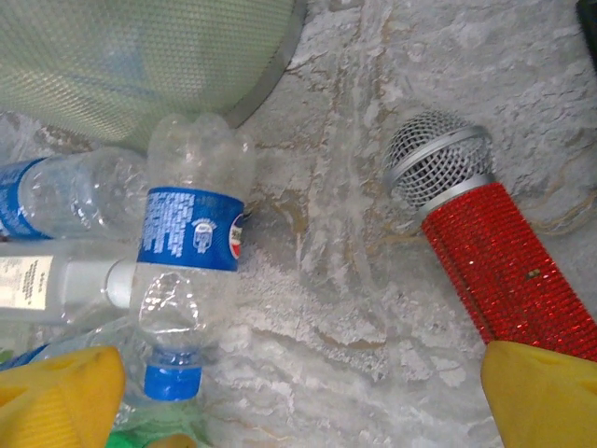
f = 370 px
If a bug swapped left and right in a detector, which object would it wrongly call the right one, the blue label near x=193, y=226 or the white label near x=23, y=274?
the white label
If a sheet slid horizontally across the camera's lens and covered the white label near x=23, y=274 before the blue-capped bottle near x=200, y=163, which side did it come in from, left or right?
left
